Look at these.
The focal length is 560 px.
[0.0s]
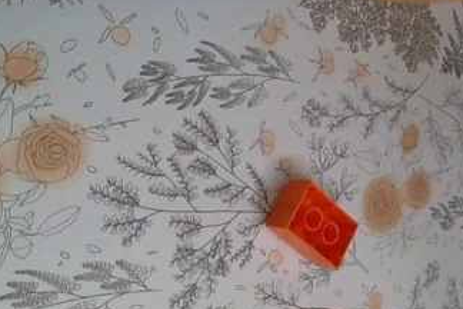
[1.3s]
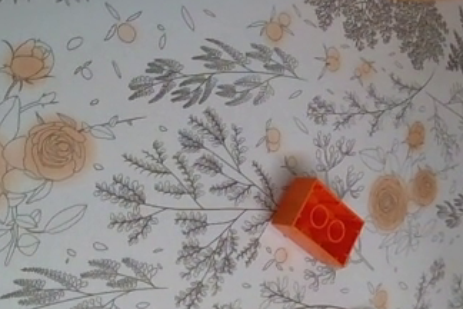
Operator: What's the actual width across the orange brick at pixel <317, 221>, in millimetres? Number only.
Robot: 34
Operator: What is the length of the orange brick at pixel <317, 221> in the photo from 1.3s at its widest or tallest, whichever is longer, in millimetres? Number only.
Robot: 54
